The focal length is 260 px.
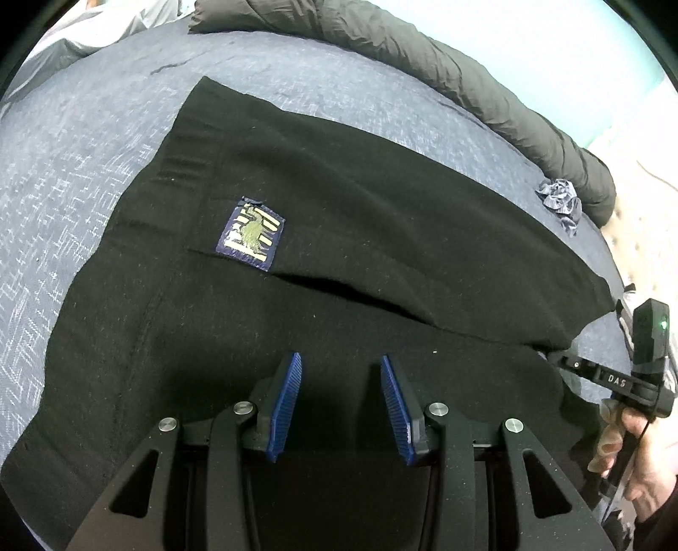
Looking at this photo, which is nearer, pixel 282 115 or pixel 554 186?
pixel 282 115

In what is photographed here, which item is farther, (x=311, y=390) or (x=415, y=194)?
(x=415, y=194)

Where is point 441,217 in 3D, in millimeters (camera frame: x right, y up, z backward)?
(85, 59, -203)

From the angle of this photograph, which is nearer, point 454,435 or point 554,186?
point 454,435

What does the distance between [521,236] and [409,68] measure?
24.29 inches

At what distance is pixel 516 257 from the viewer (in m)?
0.23

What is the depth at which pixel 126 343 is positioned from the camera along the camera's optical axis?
0.08 m

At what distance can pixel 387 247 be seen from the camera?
16.3 centimetres

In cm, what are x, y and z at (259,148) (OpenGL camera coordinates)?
(-5.3, 9.1, -14.8)

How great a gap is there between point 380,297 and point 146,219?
137 mm

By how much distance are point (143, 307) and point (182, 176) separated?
8.6 centimetres

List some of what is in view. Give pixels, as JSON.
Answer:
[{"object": "grey-blue bed", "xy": [64, 170]}]

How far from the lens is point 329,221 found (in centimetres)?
15.3

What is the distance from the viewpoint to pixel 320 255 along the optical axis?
13.7cm

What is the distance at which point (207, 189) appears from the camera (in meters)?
0.13

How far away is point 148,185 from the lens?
4.65 inches

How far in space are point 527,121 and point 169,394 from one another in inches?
42.71

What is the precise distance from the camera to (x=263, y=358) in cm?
10.7
